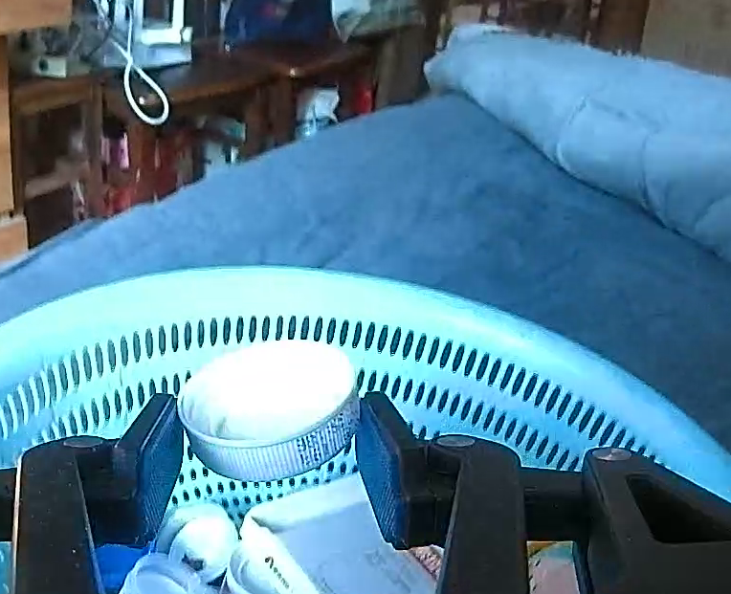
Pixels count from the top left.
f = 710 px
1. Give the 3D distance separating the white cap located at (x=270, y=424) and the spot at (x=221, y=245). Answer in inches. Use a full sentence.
The real-world distance between the white cap located at (x=270, y=424) and the spot at (x=221, y=245) is approximately 20.3 inches.
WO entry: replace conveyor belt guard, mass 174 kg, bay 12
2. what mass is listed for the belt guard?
174 kg
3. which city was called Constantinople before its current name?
Istanbul, in Turkey, was formerly called Constantinople.
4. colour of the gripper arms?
Black
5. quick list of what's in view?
gripper, round white lid, plastic basket, bed, rolled bedding, wooden shelves, white cable
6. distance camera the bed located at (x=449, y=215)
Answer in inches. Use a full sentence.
From where the picture was taken, the bed located at (x=449, y=215) is about 30.8 inches away.
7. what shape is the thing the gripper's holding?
It's round and shallow, like a short cylinder with ridged sides.
